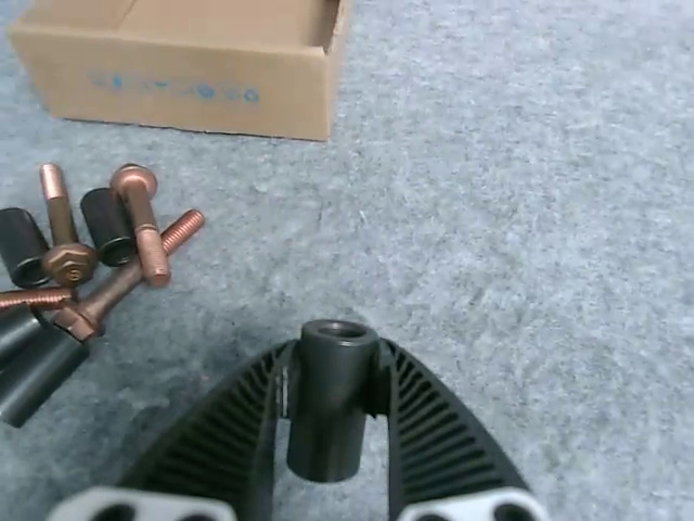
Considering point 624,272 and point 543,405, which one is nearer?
point 543,405

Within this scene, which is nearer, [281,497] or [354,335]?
[354,335]

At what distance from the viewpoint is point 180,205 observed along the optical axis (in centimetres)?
23.4

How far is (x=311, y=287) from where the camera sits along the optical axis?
21.0cm

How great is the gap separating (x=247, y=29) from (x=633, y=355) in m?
0.288

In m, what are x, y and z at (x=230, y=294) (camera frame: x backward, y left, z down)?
(-0.206, 0.055, 0.014)

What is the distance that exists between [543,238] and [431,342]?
0.079 meters

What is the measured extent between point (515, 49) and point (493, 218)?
0.488 ft

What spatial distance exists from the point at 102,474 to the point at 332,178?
158mm

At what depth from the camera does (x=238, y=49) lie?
218mm

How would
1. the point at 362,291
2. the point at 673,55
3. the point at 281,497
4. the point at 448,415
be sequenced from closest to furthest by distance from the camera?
1. the point at 448,415
2. the point at 281,497
3. the point at 362,291
4. the point at 673,55

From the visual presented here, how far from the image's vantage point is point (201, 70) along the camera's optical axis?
228 millimetres

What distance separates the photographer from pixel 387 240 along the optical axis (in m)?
0.226

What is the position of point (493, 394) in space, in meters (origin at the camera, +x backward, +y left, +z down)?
(-0.185, -0.050, 0.050)

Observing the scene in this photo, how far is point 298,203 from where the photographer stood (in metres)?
0.237

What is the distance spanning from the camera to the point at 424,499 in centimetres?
7.9

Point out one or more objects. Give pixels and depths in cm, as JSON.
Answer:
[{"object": "black sleeve", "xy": [328, 402], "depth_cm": 11.7}]

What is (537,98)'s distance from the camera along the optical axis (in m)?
0.290
